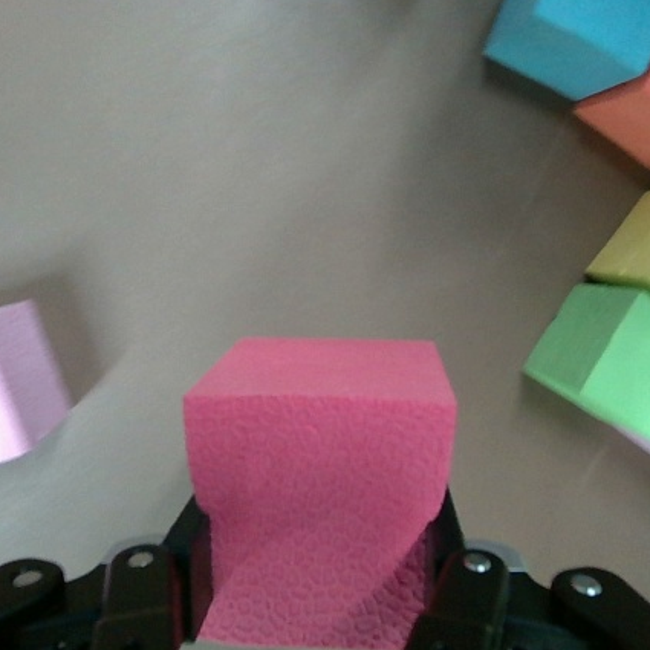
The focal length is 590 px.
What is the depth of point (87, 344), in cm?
29.9
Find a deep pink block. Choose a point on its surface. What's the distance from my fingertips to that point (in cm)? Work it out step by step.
Where the fingertips would meet: pixel (323, 527), depth ≈ 16.4 cm
Deep pink block: pixel (320, 438), depth ≈ 12.5 cm
Ahead = object depth − fingertip depth = 12.5 − 16.4 = -3.9 cm
Right of the fingertips ≈ 0.2 cm
Down from the fingertips ≈ -3.4 cm
Straight-line distance = √(ahead² + right² + down²) = √((-3.9)² + 0.2² + (-3.4)²) = 5.2 cm
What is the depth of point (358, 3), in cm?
30.2
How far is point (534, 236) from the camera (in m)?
0.336
